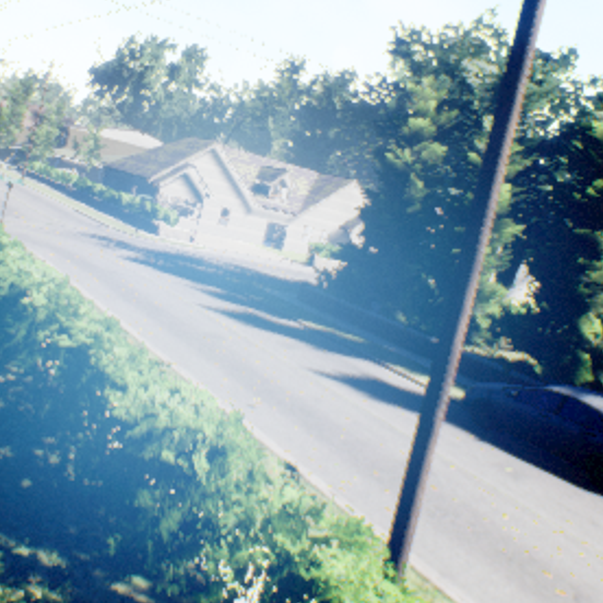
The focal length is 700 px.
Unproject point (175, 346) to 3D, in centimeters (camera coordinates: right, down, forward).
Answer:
(-330, 109, 1823)

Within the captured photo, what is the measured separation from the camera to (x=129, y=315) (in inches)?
793

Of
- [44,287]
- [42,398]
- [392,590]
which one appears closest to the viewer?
[392,590]

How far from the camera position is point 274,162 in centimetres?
6609

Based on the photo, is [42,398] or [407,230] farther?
[407,230]

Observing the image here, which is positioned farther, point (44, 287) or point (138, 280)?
point (138, 280)

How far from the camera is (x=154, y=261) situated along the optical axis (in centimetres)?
3277

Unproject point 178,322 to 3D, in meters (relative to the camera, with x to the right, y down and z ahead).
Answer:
(-3.76, 0.56, 21.08)

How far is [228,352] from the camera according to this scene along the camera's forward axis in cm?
1914

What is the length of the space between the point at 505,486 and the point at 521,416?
11.8 feet

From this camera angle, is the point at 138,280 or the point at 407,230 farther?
the point at 407,230

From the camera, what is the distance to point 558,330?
2210 centimetres

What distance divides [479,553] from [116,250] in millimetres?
25086

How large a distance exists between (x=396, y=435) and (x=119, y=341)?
785cm

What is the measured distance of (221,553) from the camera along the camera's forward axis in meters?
6.54

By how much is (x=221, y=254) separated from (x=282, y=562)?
39.2m

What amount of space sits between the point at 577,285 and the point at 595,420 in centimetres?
721

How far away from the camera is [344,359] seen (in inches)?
895

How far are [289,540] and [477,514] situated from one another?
7501 mm

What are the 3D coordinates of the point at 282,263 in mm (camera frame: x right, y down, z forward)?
(-1460, -2836, 49130)

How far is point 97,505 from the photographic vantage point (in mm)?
9047

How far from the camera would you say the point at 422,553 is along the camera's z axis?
10927 millimetres

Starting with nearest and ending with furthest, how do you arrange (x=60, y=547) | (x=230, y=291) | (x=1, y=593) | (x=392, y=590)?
(x=392, y=590) < (x=1, y=593) < (x=60, y=547) < (x=230, y=291)
